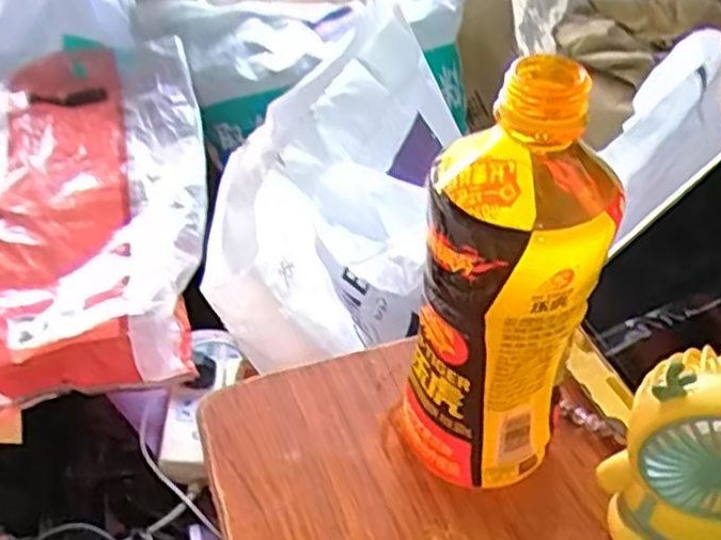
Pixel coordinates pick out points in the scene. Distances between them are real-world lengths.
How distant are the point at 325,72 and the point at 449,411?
19.66 inches

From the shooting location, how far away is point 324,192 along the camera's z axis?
696 millimetres

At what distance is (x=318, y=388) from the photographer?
397 mm

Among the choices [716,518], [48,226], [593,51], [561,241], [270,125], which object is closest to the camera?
[561,241]

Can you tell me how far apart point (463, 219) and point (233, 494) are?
0.167 meters

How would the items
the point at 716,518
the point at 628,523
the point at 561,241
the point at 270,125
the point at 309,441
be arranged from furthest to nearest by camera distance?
the point at 270,125, the point at 309,441, the point at 628,523, the point at 716,518, the point at 561,241

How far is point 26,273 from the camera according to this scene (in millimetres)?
748

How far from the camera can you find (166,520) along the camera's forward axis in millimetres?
687

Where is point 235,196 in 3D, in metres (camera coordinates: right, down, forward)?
(-0.102, -0.060, 0.635)

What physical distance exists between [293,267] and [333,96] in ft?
0.929

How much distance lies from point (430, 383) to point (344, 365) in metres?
0.083

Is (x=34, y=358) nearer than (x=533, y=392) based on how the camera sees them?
No

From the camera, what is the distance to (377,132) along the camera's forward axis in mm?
783

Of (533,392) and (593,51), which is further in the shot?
(593,51)

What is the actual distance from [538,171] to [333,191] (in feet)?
1.265

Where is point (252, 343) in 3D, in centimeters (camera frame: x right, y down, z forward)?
(-6.8, 4.6, 48.8)

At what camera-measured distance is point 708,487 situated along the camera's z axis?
283 millimetres

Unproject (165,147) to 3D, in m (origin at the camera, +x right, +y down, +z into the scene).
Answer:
(-0.223, -0.139, 0.887)

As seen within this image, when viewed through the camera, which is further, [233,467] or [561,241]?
[233,467]

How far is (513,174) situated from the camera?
1.064ft

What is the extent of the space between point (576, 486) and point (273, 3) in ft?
3.037

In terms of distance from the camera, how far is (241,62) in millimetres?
973

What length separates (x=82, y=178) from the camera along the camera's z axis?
0.817m
